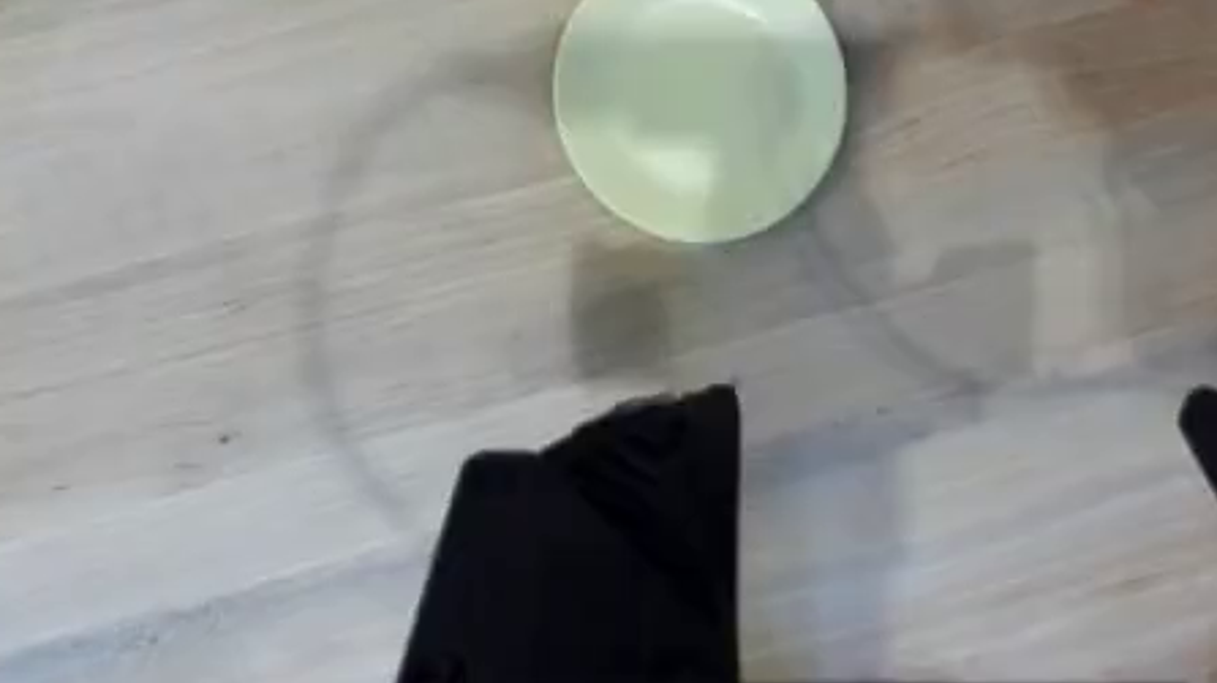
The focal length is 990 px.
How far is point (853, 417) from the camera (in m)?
0.426
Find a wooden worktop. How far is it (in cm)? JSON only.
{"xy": [123, 278], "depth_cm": 38.9}
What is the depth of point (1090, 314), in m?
0.428
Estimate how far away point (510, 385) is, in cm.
41.0
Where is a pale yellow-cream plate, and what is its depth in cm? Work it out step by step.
Pixel: (698, 91)
Edges: (554, 92), (848, 92)
Size in the image = 848 - 554 = 294 px
Physical size ≈ 11.6 cm
Distance from the camera = focal length · physical size / size in the image = 990 · 11.6 / 294 = 39.1 cm
